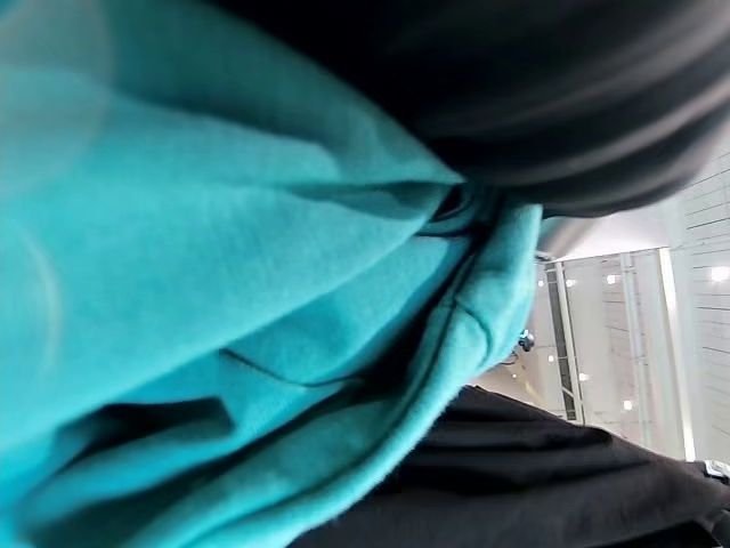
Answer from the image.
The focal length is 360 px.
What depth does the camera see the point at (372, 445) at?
0.067 m
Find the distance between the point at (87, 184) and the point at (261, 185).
0.022 m
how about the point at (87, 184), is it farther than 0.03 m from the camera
yes
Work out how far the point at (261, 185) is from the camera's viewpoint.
0.054 m
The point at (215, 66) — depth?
0.051 m
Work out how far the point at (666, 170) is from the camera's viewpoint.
0.067 m
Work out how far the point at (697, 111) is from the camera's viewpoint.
0.060 m
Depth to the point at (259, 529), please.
0.062 m
